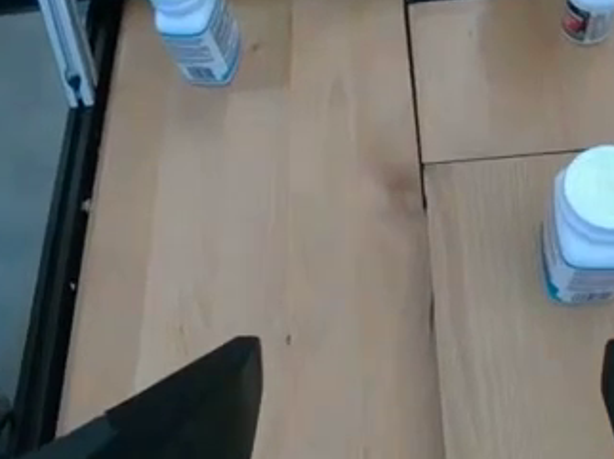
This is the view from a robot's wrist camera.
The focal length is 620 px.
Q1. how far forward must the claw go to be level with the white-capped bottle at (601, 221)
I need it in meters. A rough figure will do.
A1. Estimated 0.14m.

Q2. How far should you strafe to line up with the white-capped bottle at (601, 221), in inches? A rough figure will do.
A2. Probably 3in to the right.

